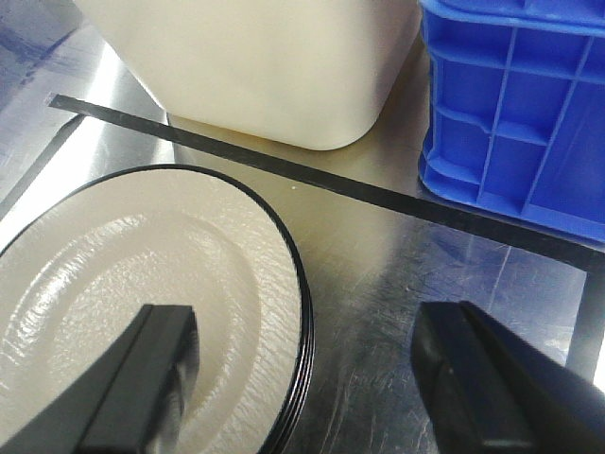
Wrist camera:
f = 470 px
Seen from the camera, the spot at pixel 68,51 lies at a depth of 51.9cm.
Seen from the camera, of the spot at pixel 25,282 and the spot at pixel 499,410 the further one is the spot at pixel 25,282.
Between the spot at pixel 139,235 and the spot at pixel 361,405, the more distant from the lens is the spot at pixel 139,235.
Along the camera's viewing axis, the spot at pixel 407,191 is 35.3cm out.
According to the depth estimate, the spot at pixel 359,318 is 30.7cm from the camera.
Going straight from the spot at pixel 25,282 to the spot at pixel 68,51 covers 30.7cm.
